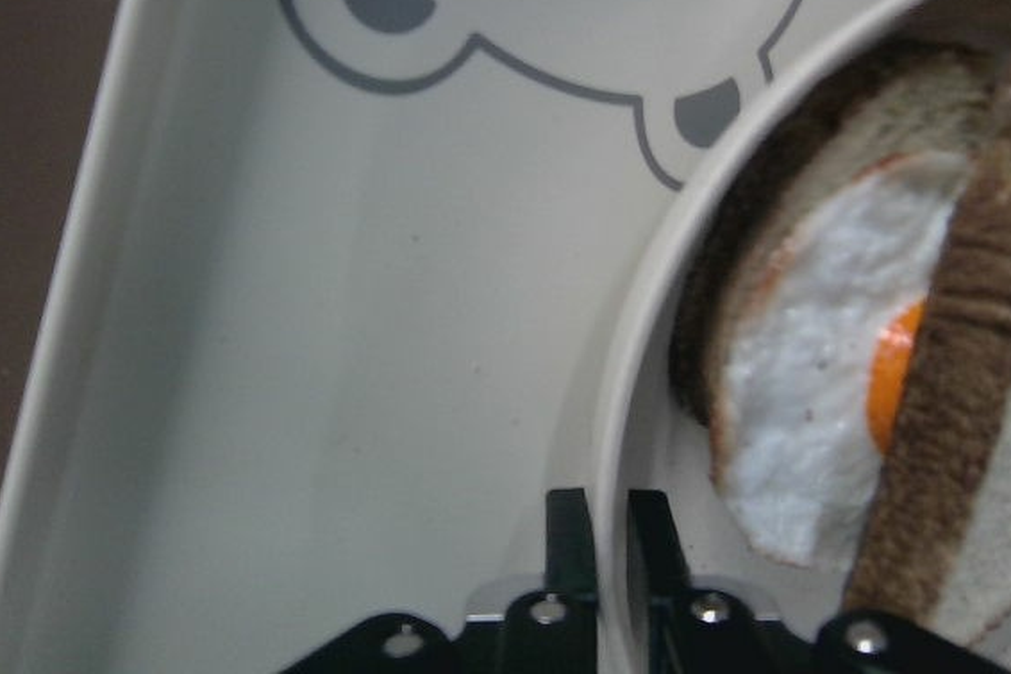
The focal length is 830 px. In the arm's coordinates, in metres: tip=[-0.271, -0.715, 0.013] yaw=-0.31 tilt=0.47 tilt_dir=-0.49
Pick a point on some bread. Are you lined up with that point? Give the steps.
Bread: pixel (992, 496)
Spot straight below the gripper: (564, 505)
Gap right in the picture ≈ 0.060 m
Gap up in the picture ≈ 0.012 m
Picture right, in the arm's axes = (cos(yaw), sin(yaw)) = (cos(-0.31), sin(-0.31)) = (0.952, -0.305)
Picture up, in the arm's axes = (-sin(yaw), cos(yaw)) = (0.305, 0.952)
Move = gap right × picture right + gap up × picture up = 0.060 × (0.952, -0.305) + 0.012 × (0.305, 0.952) = (0.061, -0.007) m
New position = tip + move = (-0.271, -0.715) + (0.061, -0.007) = (-0.210, -0.722) m
Distance to move = √(0.061² + (-0.007)²) = 0.061 m
Lined up (within 0.02 m)? 0.061 ≥ 0.02, so no
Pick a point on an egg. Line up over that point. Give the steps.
Egg: pixel (817, 356)
Spot straight below the gripper: (564, 505)
Gap right in the picture ≈ 0.043 m
Gap up in the picture ≈ 0.034 m
Picture right, in the arm's axes = (cos(yaw), sin(yaw)) = (cos(-0.31), sin(-0.31)) = (0.952, -0.305)
Picture up, in the arm's axes = (-sin(yaw), cos(yaw)) = (0.305, 0.952)
Move = gap right × picture right + gap up × picture up = 0.043 × (0.952, -0.305) + 0.034 × (0.305, 0.952) = (0.051, 0.019) m
New position = tip + move = (-0.271, -0.715) + (0.051, 0.019) = (-0.220, -0.696) m
Distance to move = √(0.051² + 0.019²) = 0.054 m
Lined up before the move (within 0.02 m)? 0.054 ≥ 0.02, so no
